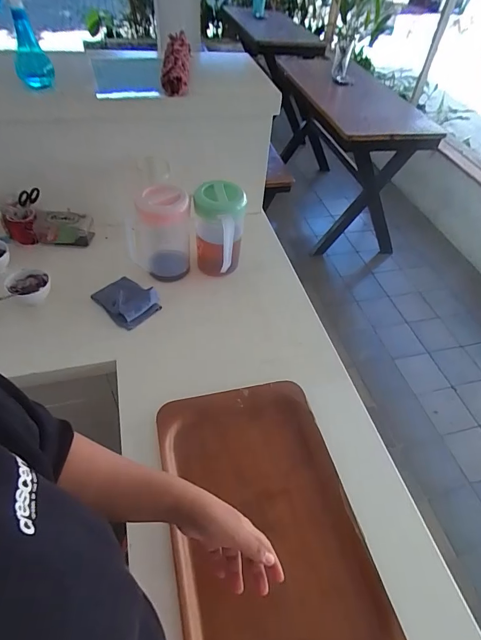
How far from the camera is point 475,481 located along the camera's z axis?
1583mm

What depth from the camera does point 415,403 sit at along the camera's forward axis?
177.8 centimetres

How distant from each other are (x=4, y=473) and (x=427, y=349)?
7.231 ft

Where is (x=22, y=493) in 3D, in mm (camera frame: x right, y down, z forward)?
(-141, 113, 249)

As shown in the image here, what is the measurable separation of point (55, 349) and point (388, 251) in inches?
92.76

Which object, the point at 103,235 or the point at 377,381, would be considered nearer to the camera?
the point at 103,235

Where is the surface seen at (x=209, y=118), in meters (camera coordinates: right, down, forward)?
(-0.080, -0.530, 1.015)

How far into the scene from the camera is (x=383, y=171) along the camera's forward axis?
2379 mm

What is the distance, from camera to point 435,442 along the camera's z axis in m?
1.65

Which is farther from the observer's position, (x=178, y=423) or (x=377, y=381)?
(x=377, y=381)

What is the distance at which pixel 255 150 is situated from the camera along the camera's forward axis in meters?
1.10

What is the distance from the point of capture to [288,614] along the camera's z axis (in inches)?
22.57

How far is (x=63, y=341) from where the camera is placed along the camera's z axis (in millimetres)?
980

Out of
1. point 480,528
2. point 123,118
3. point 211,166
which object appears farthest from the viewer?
point 480,528

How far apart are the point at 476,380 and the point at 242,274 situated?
62.29 inches

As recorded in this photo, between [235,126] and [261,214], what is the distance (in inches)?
13.25

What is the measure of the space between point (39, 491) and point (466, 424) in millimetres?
1959

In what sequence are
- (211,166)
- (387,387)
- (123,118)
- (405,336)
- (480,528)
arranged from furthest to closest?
(405,336), (387,387), (480,528), (211,166), (123,118)

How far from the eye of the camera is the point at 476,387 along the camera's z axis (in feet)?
6.38

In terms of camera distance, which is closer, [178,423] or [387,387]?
[178,423]

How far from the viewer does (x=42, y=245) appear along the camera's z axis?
1099mm

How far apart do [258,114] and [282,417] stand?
778 millimetres

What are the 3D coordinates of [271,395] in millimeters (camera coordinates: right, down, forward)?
(65, 159, 807)
